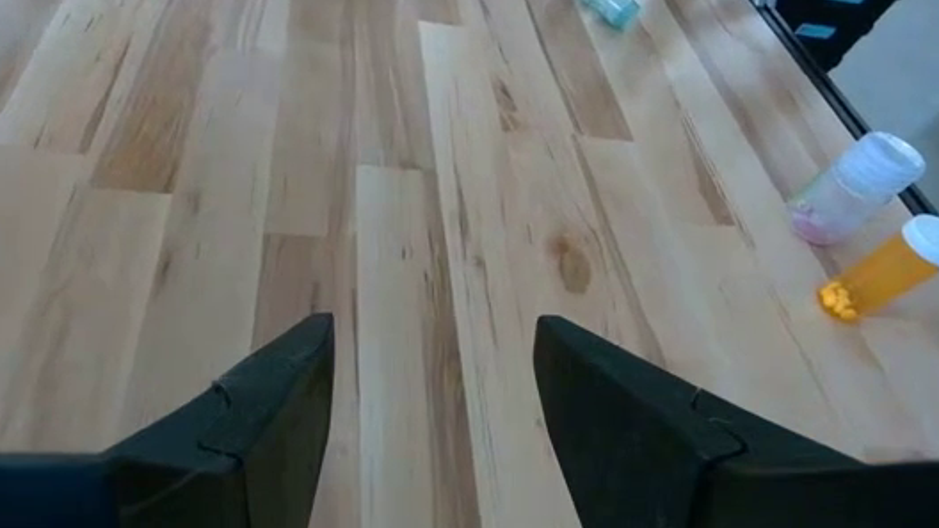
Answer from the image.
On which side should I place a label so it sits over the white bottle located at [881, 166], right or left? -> right
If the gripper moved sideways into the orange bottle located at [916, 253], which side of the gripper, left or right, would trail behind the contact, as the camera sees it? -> left
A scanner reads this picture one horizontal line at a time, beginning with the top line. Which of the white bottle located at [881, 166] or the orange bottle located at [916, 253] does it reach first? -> the white bottle
